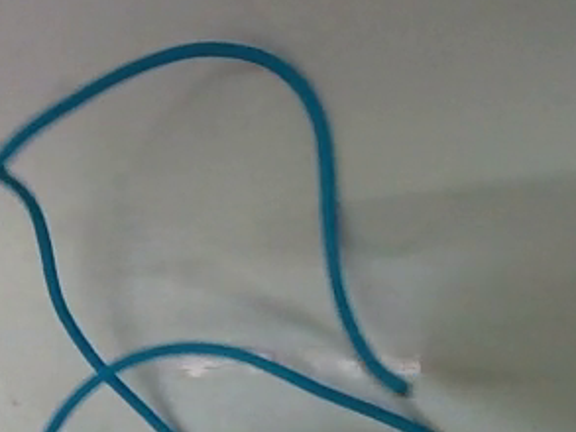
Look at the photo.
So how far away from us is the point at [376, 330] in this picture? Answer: About 10.8 centimetres.
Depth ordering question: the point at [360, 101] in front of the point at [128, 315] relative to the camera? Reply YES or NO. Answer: YES.
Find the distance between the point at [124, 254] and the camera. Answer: About 11.8 centimetres.
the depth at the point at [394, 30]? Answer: About 9.4 centimetres.
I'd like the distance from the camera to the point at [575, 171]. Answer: About 9.3 centimetres.
